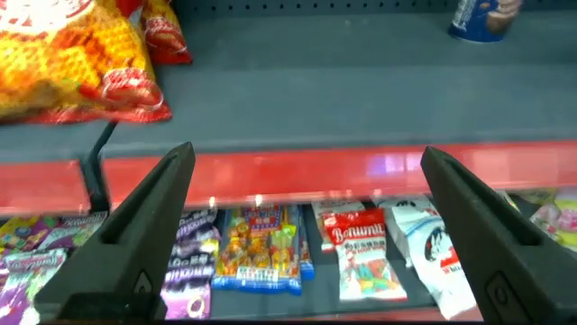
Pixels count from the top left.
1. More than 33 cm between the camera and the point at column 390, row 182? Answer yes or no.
no
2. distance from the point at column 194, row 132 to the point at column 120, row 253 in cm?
17.5
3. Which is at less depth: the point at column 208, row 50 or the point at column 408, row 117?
point at column 408, row 117
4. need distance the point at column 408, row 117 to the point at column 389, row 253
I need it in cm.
41.4
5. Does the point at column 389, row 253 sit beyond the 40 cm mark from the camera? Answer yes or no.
yes
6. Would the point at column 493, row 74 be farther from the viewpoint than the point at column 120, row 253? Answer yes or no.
yes
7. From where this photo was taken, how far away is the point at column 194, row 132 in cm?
23.8
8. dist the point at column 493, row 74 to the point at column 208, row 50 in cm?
31.5
